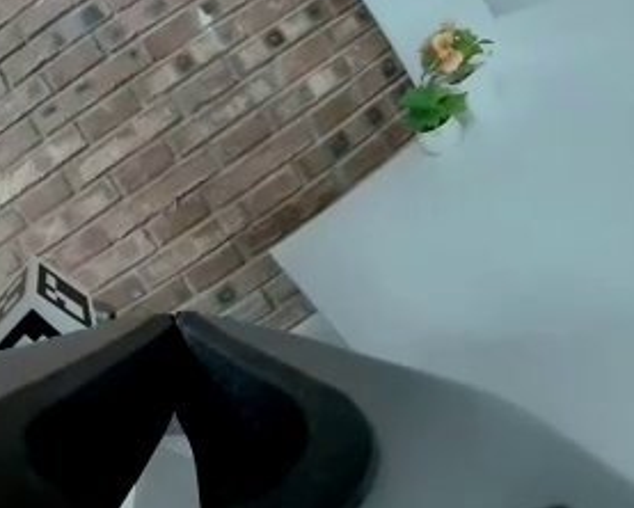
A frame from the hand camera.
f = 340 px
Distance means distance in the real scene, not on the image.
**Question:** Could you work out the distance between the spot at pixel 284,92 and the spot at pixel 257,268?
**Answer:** Approximately 34.1 cm.

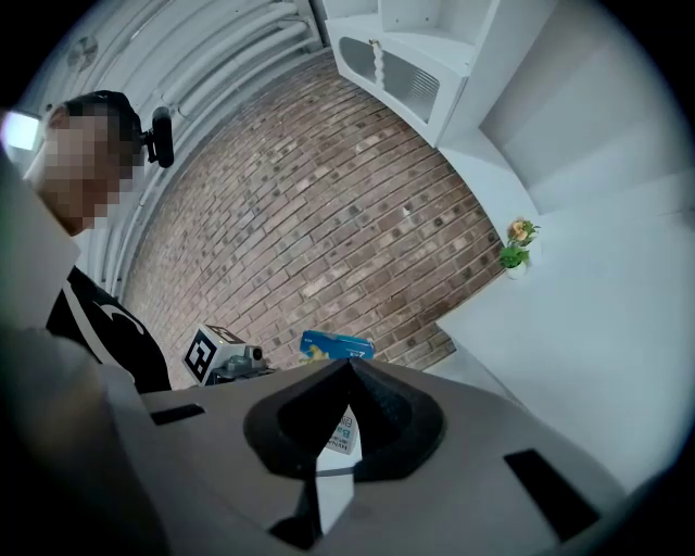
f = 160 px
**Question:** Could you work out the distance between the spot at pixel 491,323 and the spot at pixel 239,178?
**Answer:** Approximately 119.7 cm.

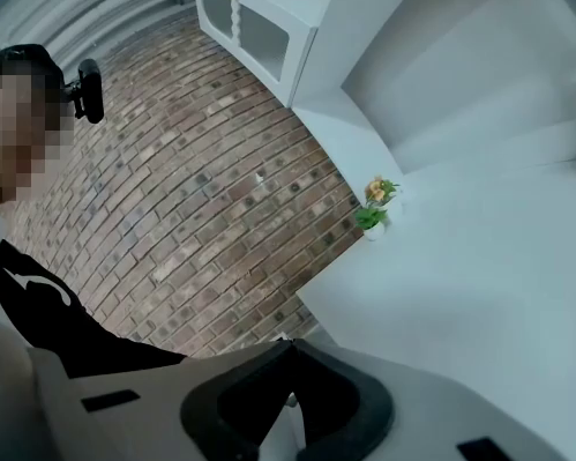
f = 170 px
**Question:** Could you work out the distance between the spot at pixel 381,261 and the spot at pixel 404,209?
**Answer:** Approximately 24.9 cm.

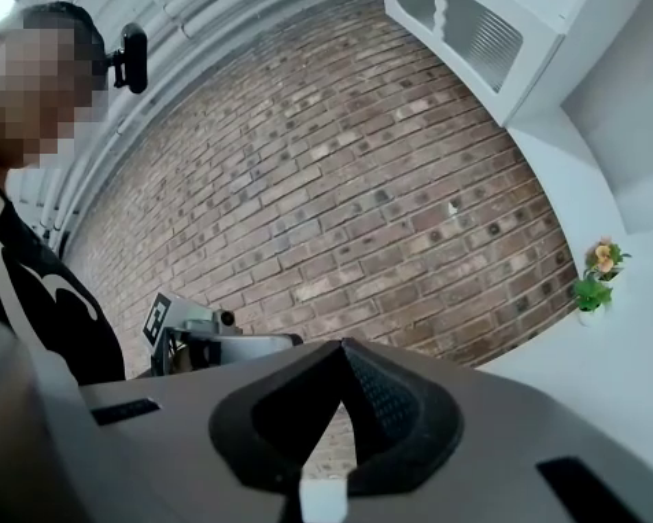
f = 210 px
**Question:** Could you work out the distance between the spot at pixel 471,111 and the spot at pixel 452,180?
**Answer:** Approximately 27.5 cm.

